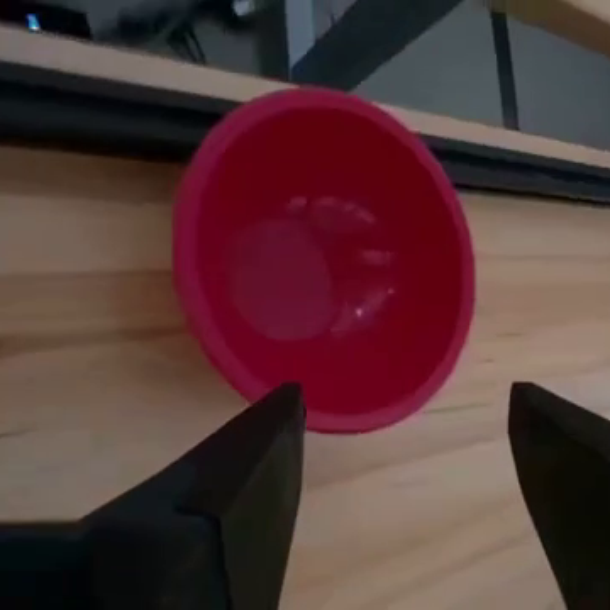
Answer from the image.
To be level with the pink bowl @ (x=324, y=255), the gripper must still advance 14.5 cm.
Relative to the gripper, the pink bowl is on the left.
